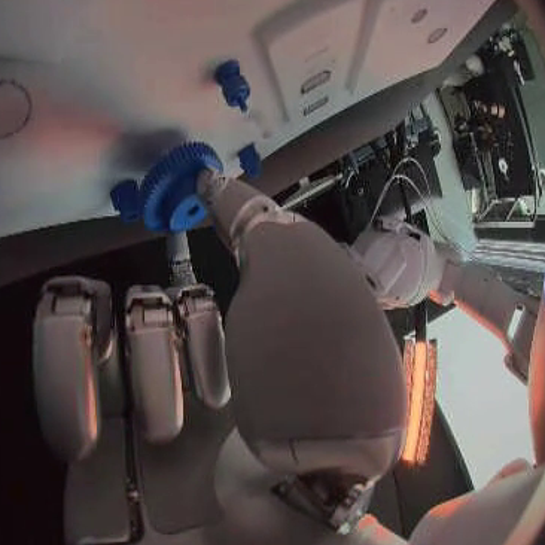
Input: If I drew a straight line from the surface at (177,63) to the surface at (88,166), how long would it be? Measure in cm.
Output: Roughly 6.8cm in a straight line.
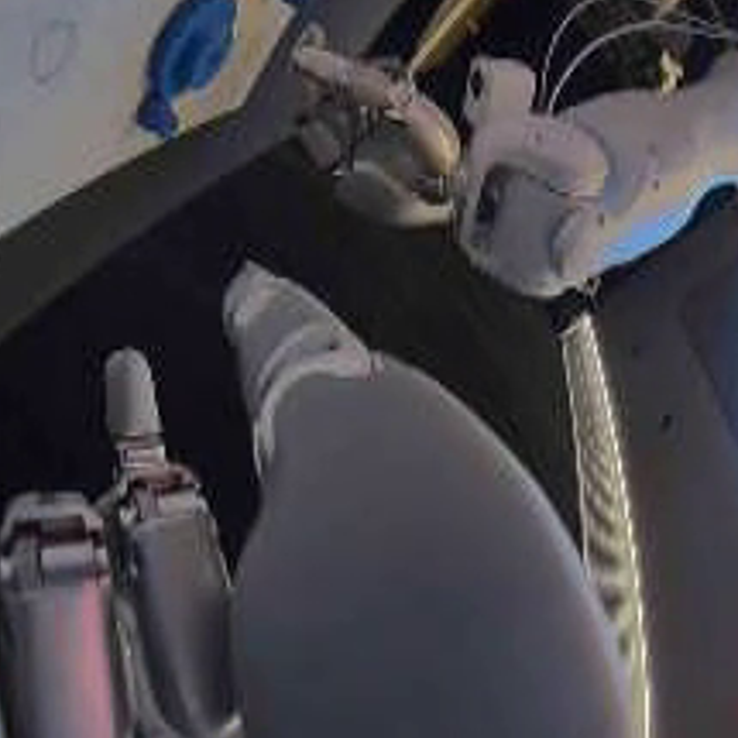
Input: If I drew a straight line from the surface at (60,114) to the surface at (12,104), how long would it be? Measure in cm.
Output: Roughly 3.6cm in a straight line.
